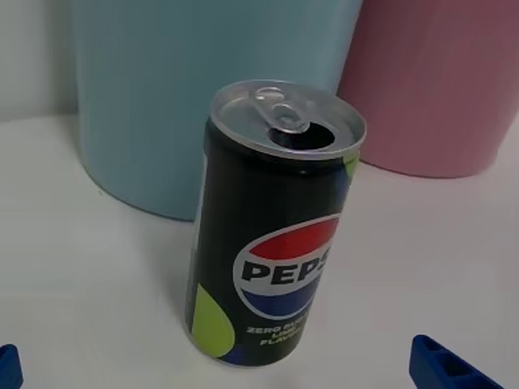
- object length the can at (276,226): 112 mm.
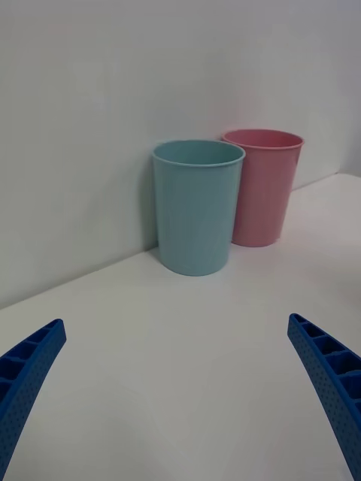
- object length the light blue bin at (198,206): 269 mm.
